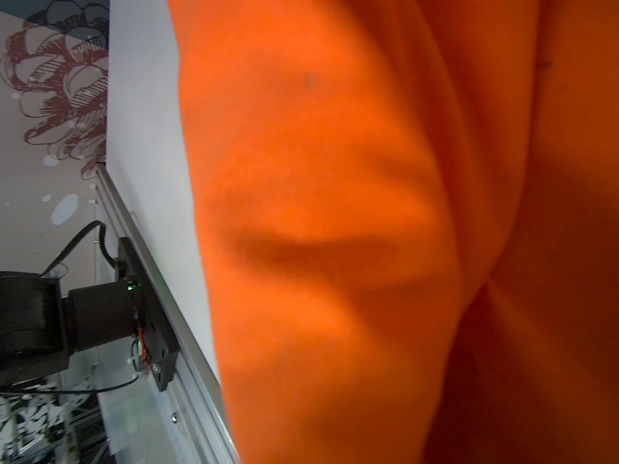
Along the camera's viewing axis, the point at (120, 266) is 0.343 m out.
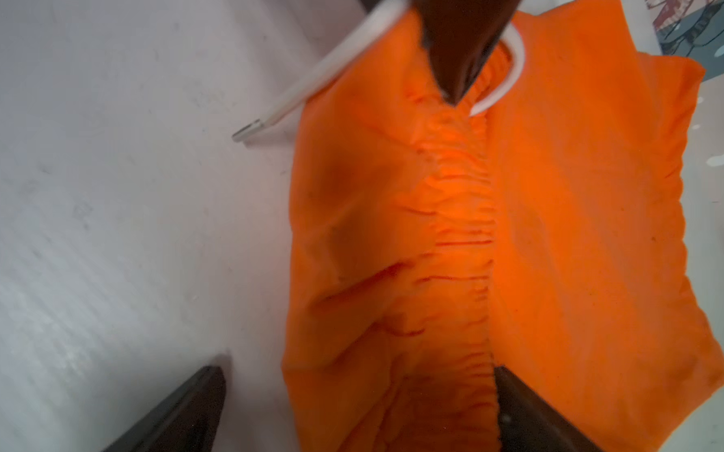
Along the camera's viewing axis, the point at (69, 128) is 0.079 m out.
